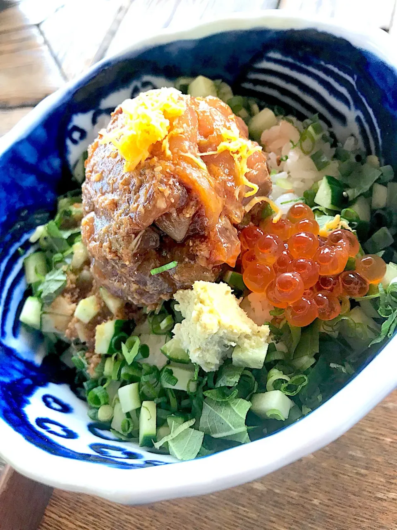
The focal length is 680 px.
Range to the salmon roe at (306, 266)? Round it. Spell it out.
nineteen centimetres
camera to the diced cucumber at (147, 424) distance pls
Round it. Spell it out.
twenty centimetres
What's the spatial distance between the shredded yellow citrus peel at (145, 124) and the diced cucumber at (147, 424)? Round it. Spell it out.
eight centimetres
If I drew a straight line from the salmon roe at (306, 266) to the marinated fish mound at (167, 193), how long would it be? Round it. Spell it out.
four centimetres
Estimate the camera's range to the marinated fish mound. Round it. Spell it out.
eighteen centimetres
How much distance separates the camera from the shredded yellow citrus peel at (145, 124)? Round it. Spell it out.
eighteen centimetres
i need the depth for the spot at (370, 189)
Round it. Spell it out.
twenty-one centimetres
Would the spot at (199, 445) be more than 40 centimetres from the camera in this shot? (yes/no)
no
